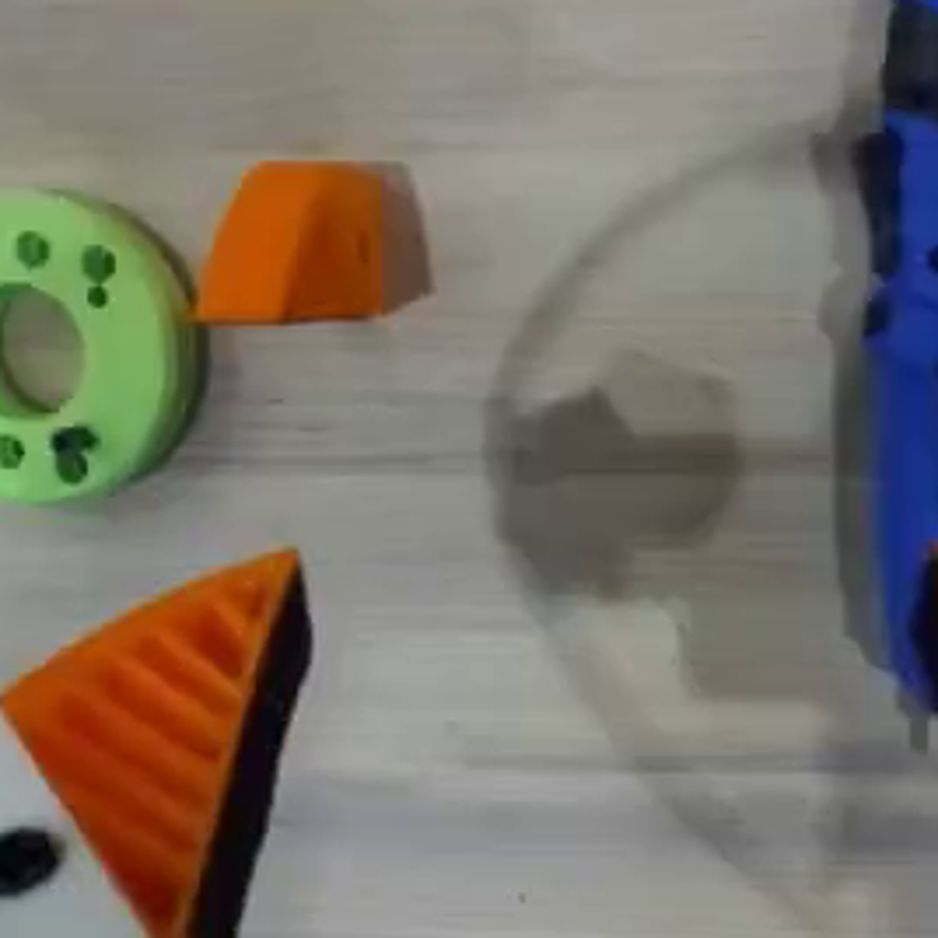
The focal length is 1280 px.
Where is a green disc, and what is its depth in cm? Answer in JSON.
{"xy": [5, 243], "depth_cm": 35.2}
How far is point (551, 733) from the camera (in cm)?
38.4
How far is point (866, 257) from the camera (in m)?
0.349
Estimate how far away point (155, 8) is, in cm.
35.7
